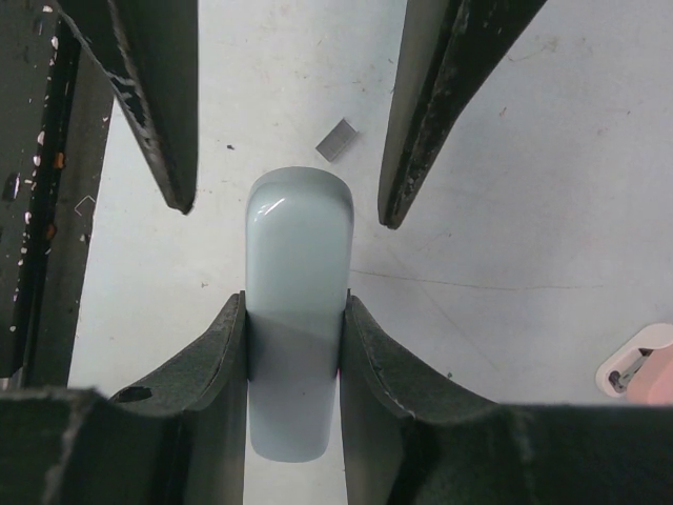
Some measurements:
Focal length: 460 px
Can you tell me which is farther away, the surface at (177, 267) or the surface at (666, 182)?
the surface at (666, 182)
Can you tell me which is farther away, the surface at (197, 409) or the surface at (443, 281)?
the surface at (443, 281)
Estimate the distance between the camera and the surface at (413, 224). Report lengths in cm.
30.7 centimeters
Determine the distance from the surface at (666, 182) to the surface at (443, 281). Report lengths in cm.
18.6 centimeters
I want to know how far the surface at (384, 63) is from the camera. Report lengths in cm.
28.9 centimeters
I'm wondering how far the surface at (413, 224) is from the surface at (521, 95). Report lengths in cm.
11.4 centimeters
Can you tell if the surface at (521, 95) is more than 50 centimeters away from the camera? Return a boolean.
false
